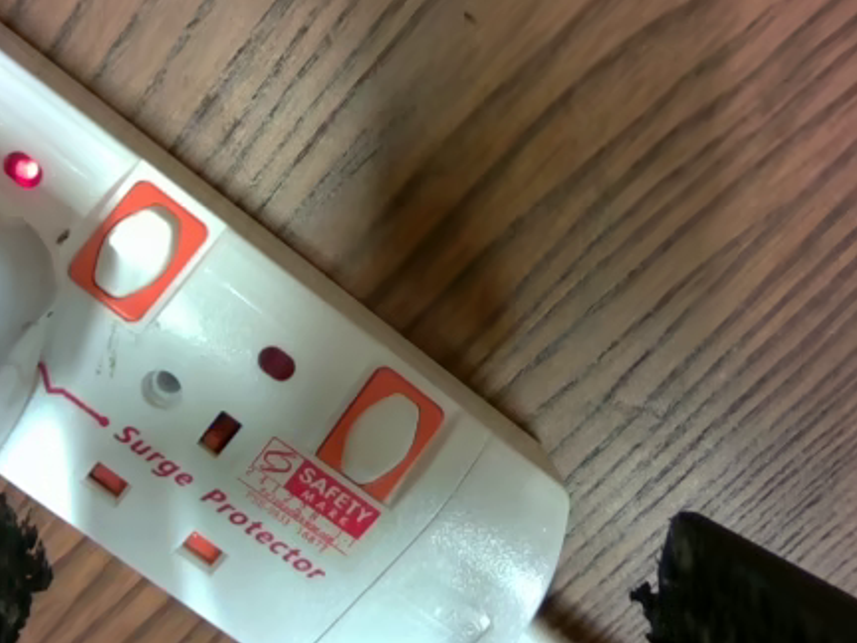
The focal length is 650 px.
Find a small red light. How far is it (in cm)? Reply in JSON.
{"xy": [24, 169], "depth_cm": 11.0}
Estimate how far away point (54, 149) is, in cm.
11.1
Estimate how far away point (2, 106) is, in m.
0.110
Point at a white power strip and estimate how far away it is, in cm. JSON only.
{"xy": [244, 437], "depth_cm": 11.8}
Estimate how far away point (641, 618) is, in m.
0.150
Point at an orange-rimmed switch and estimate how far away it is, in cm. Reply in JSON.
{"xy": [385, 429], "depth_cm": 11.8}
